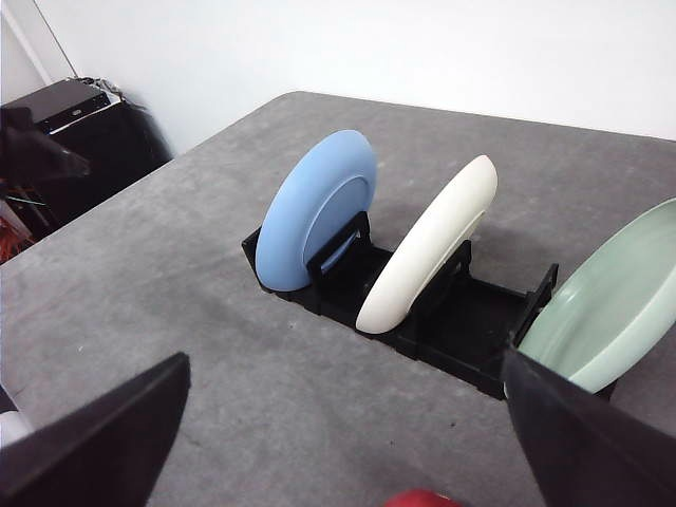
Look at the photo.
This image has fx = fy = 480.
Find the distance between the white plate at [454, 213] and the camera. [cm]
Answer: The camera is separated from the white plate at [454, 213] by 36.4 centimeters.
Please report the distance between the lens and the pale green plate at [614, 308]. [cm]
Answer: From the lens, the pale green plate at [614, 308] is about 41.4 centimeters away.
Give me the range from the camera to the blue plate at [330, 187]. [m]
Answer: In this image, the depth of the blue plate at [330, 187] is roughly 0.475 meters.
